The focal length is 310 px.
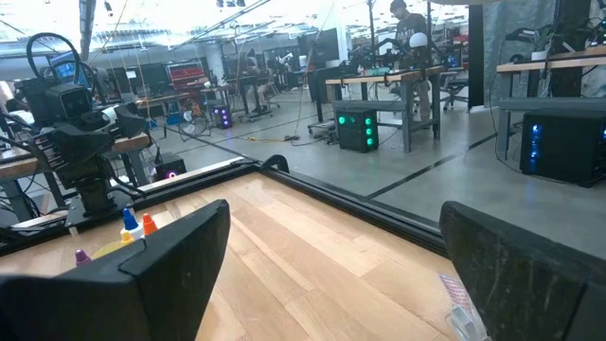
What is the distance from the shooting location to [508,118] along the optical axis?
107.74 inches

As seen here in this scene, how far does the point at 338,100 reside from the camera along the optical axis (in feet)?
11.689

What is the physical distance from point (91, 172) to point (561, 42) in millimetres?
2888

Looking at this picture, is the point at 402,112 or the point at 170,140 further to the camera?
the point at 170,140

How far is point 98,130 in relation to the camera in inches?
19.76

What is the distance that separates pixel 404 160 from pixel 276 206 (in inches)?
102.33

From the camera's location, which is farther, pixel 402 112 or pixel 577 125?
pixel 402 112

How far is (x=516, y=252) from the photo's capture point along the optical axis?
0.072m

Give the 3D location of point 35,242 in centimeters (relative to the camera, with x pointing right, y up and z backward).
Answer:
(-52.8, -13.8, -59.9)

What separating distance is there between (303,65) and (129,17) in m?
2.467

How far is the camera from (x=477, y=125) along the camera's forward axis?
367.9 centimetres

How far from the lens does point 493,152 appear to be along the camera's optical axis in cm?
280.2

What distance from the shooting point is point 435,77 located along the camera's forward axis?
337.3 centimetres

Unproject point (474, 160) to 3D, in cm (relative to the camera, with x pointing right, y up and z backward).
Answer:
(151.7, 10.1, -270.1)

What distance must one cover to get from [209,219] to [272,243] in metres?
0.385

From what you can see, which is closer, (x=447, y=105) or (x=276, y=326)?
(x=276, y=326)

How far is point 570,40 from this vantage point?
84.89 inches

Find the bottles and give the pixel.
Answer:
(134, 225)
